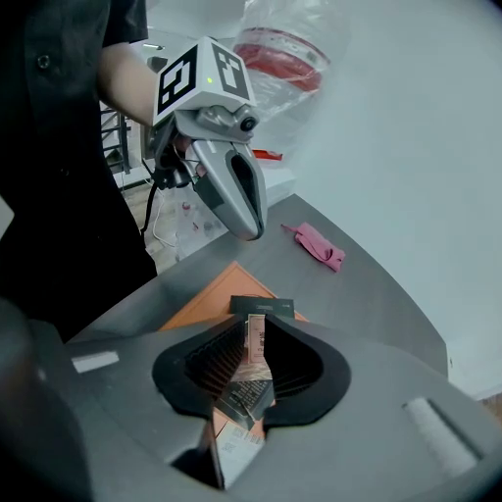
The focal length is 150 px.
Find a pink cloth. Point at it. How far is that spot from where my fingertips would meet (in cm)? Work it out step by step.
Where the fingertips would meet: pixel (249, 315), depth: about 10.7 cm
Pink cloth: pixel (309, 237), depth: about 38.0 cm
Forward = object depth - fingertip depth = 38.0 - 10.7 = 27.3 cm
Right of the fingertips: about 14.1 cm
Down from the fingertips: about -7.3 cm
Total distance = sqrt(forward^2 + right^2 + down^2) = sqrt(27.3^2 + 14.1^2 + (-7.3)^2) = 31.6 cm
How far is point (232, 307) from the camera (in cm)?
15.7
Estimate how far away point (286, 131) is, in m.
0.297
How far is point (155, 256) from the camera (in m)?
0.918
